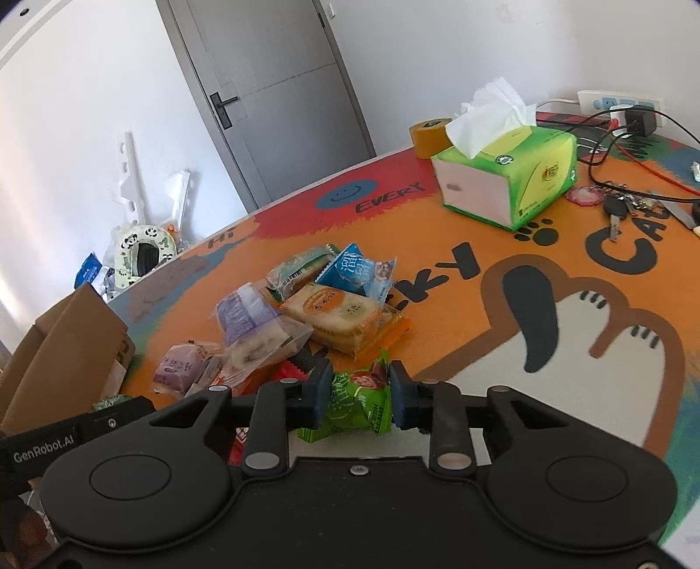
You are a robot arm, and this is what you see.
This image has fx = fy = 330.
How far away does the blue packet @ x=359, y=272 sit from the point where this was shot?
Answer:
237 mm
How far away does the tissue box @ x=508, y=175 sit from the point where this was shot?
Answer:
227 mm
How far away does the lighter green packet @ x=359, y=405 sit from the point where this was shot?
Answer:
127 mm
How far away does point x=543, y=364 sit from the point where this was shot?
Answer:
159 mm
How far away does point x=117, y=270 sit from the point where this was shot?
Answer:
1386 mm
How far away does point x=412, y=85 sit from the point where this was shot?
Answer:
1118 mm
